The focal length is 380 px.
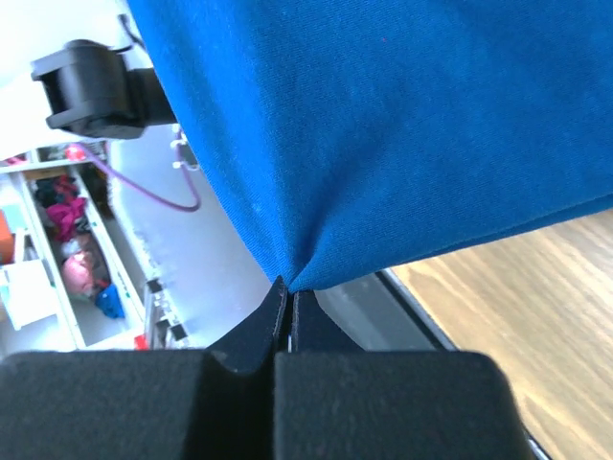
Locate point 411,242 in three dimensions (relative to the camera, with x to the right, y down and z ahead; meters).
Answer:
(0.038, 0.004, 0.140)

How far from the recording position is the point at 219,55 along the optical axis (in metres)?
0.151

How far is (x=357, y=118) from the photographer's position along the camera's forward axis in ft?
0.493

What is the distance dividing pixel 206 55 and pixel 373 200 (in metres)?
0.090

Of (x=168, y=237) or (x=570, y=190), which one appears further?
(x=168, y=237)

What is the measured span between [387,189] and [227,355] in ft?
0.309

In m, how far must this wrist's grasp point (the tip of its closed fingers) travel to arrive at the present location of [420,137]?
0.077

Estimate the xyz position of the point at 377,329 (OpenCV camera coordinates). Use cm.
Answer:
(5.8, 8.2, 31.8)

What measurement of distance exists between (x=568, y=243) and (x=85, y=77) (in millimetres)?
409

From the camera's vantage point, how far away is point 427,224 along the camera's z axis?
143 mm

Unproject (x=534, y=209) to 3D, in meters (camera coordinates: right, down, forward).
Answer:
(0.088, -0.009, 0.145)

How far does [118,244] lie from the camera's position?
2331 millimetres

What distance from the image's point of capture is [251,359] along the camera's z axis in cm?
7.0

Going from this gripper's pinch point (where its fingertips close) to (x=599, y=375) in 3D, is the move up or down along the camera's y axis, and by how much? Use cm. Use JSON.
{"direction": "down", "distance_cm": 5.6}

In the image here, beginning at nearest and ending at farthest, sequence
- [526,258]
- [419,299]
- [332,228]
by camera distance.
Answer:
[332,228]
[526,258]
[419,299]

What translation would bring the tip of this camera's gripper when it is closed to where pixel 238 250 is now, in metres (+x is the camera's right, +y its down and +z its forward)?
(-0.083, 0.004, 0.328)

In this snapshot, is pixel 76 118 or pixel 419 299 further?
pixel 76 118

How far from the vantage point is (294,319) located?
3.94 inches

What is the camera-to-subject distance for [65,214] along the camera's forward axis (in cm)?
234.5

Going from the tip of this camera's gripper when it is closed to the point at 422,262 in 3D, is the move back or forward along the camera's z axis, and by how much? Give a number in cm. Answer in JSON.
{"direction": "forward", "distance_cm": 11.6}

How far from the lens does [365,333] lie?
0.332 meters

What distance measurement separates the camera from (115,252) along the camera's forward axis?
7.326 feet

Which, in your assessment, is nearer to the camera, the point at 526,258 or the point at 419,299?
the point at 526,258

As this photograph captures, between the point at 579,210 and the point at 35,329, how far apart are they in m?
2.508

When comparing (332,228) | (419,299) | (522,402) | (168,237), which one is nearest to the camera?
(332,228)

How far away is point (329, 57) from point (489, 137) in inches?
2.88

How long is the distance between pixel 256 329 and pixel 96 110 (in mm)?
352
